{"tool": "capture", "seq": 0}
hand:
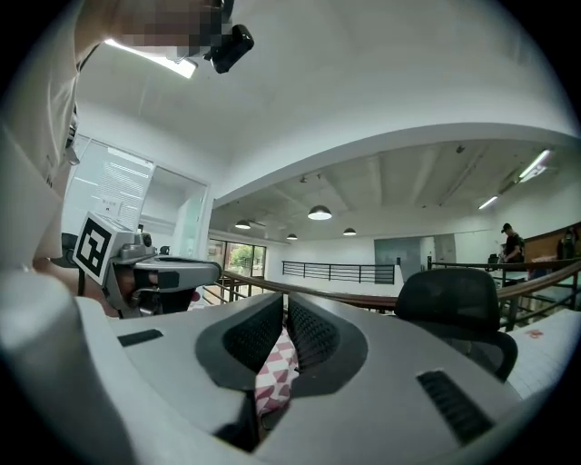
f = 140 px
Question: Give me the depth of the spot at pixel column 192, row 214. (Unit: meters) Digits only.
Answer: 2.23

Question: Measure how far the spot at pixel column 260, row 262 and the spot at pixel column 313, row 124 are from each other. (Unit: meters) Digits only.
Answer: 6.77

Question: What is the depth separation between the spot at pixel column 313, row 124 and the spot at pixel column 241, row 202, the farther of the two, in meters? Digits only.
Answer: 4.10

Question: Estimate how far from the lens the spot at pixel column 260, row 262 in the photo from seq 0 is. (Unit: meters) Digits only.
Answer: 7.09

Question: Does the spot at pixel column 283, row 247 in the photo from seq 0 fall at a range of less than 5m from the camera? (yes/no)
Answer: No.

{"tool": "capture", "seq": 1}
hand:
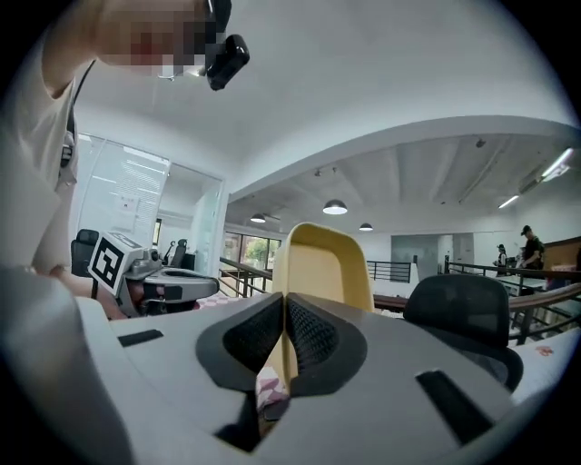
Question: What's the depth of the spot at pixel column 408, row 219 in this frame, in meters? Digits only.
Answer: 4.54

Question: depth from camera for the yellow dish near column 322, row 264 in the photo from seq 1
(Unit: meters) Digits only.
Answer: 0.17

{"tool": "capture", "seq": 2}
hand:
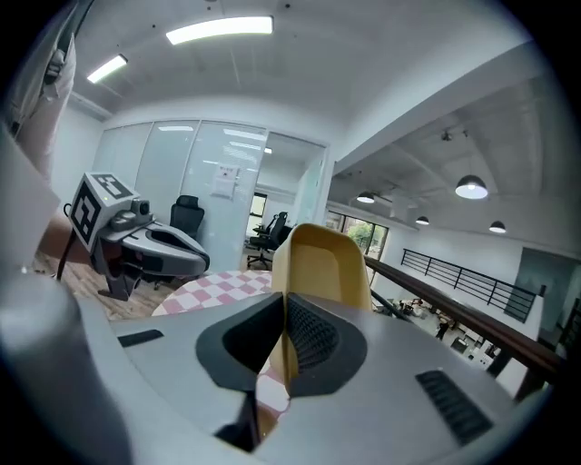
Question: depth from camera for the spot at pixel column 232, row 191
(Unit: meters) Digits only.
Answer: 1.82

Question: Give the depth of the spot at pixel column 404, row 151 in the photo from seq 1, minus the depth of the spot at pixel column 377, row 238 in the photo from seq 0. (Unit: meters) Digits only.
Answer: -3.10

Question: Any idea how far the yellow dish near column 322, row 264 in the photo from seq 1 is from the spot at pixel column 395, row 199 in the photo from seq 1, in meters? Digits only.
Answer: 6.16

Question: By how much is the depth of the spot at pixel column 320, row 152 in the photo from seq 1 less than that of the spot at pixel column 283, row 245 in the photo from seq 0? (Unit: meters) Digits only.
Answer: 6.77

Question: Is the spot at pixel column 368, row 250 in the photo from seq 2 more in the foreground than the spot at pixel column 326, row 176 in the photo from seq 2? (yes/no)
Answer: No.

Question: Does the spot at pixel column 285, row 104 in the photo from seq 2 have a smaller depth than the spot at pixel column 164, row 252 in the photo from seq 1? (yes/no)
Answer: Yes.

